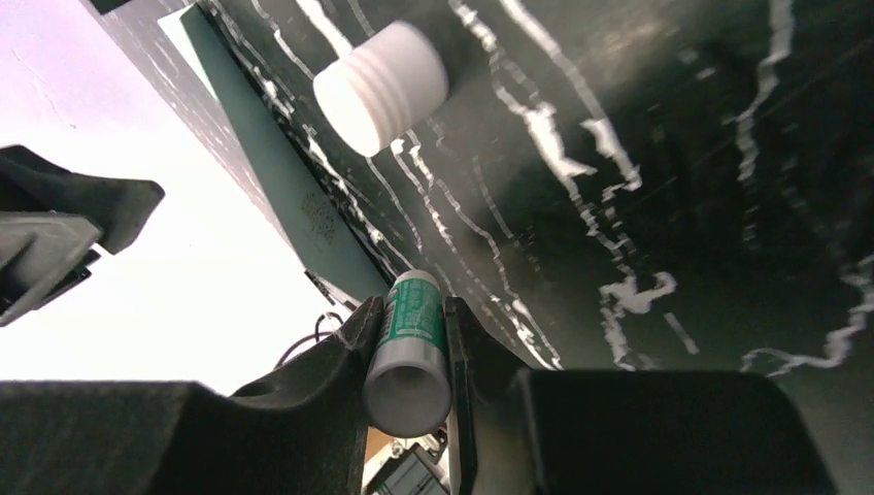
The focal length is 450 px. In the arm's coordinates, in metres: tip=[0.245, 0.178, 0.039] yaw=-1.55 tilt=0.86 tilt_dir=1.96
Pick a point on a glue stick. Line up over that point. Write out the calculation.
Glue stick: at (408, 396)
Going straight down, the gripper lands at: (438, 283)
Error right in the image: about 0.025 m, after correcting for the viewing angle (in raw pixels, the point is left of the landing spot)
Error up in the image: about 0.032 m, after correcting for the viewing angle (in raw pixels, the point is below the landing spot)
Image right, in the arm's axes = (cos(yaw), sin(yaw)) = (cos(-1.55), sin(-1.55)) = (0.021, -1.000)
Image up, in the arm's axes = (-sin(yaw), cos(yaw)) = (1.000, 0.021)
Move = error right * image right + error up * image up = 0.025 * (0.021, -1.000) + 0.032 * (1.000, 0.021) = (0.033, -0.024) m
New position = tip + move = (0.245, 0.178) + (0.033, -0.024) = (0.278, 0.154) m
Distance to move = sqrt(0.033^2 + (-0.024)^2) = 0.041 m
Lined up before the move (within 0.02 m)? 0.041 >= 0.02, so no
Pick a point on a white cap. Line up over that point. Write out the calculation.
White cap: at (380, 88)
Going straight down, the gripper lands at: (438, 283)
Error right in the image: about -0.016 m
Error up in the image: about 0.077 m
Image right, in the arm's axes = (cos(yaw), sin(yaw)) = (cos(-1.55), sin(-1.55)) = (0.021, -1.000)
Image up, in the arm's axes = (-sin(yaw), cos(yaw)) = (1.000, 0.021)
Move = error right * image right + error up * image up = -0.016 * (0.021, -1.000) + 0.077 * (1.000, 0.021) = (0.077, 0.018) m
New position = tip + move = (0.245, 0.178) + (0.077, 0.018) = (0.322, 0.196) m
Distance to move = sqrt(0.077^2 + 0.018^2) = 0.079 m
Lined up before the move (within 0.02 m)? 0.079 >= 0.02, so no
